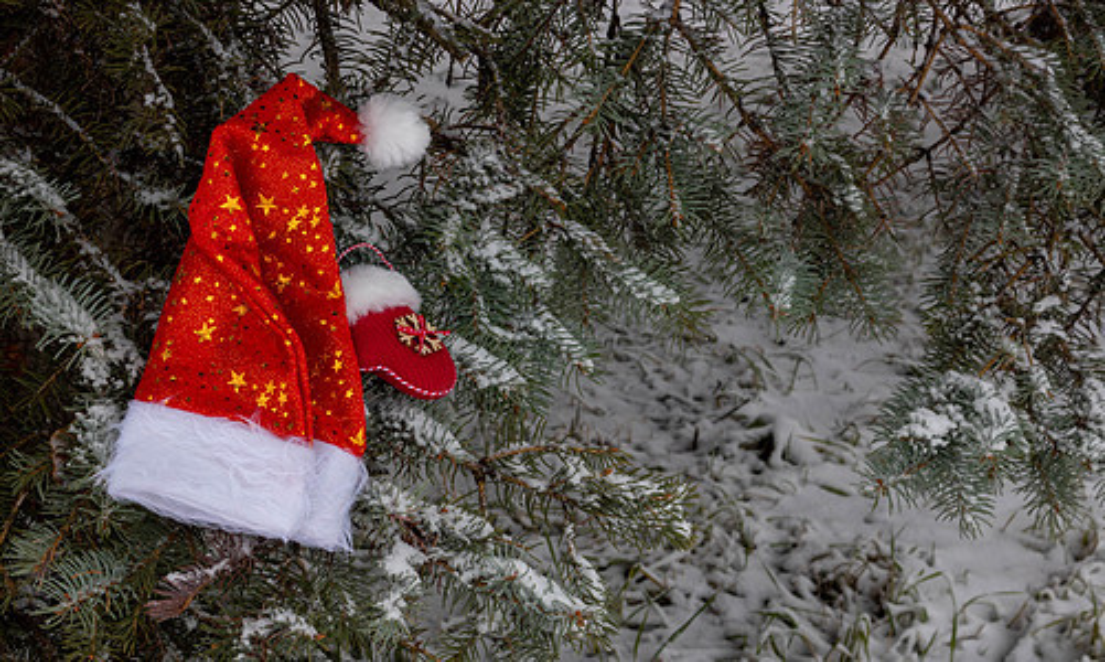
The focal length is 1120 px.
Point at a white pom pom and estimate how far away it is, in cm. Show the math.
Position in the image: (393, 131)
Edge pixels: (371, 98), (413, 162)
Apparent size = sqrt((413 - 371)^2 + (162 - 98)^2) = 77 px
True size: about 6.3 cm
Depth = focal length * true size / apparent size = 1120 * 6.3 / 77 = 91.6 cm
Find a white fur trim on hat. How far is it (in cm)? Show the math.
Position in the image: (234, 475)
Edge pixels: (115, 449), (351, 504)
Apparent size = sqrt((351 - 115)^2 + (504 - 449)^2) = 242 px
True size: about 18.4 cm
Depth = focal length * true size / apparent size = 1120 * 18.4 / 242 = 85.2 cm
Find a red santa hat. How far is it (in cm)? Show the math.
Position in the image: (259, 336)
Edge pixels: (223, 526), (307, 84)
Apparent size = sqrt((307 - 223)^2 + (526 - 84)^2) = 450 px
True size: about 35.1 cm
Depth = focal length * true size / apparent size = 1120 * 35.1 / 450 = 87.4 cm
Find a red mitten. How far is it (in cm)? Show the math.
Position in the image: (395, 334)
Edge pixels: (351, 268), (440, 396)
Apparent size = sqrt((440 - 351)^2 + (396 - 268)^2) = 156 px
True size: about 12.7 cm
Depth = focal length * true size / apparent size = 1120 * 12.7 / 156 = 91.2 cm
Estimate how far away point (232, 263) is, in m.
0.87
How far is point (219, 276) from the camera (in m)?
0.88
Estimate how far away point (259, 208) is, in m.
0.90
